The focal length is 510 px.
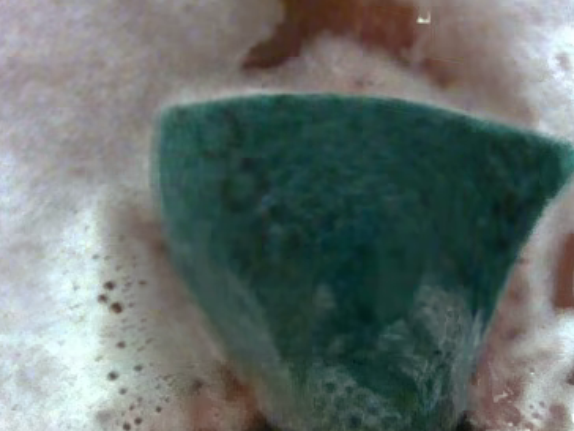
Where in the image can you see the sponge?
(363,256)

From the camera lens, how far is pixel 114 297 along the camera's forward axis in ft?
0.329

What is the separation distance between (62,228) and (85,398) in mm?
32

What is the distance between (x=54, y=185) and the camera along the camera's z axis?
101 millimetres

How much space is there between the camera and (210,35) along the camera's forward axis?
3.92 inches

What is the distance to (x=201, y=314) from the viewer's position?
99 mm

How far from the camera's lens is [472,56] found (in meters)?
0.098

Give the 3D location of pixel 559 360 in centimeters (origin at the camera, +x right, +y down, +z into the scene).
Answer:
(5.7, 3.0, 9.8)

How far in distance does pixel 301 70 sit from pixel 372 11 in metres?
0.018

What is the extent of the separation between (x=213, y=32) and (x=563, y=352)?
0.094 m

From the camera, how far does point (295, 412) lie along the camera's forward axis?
8.2 centimetres

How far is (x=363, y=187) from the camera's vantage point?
3.39 inches

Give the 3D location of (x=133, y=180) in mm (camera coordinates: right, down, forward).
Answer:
(-28, -6, 101)

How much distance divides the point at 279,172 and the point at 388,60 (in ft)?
0.105

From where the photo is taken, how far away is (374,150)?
88 millimetres
